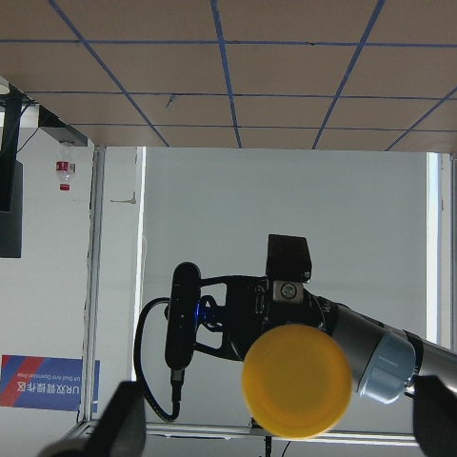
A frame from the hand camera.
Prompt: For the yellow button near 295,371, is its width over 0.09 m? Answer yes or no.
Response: No

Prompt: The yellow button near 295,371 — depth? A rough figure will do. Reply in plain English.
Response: The range from the camera to the yellow button near 295,371 is 0.17 m.

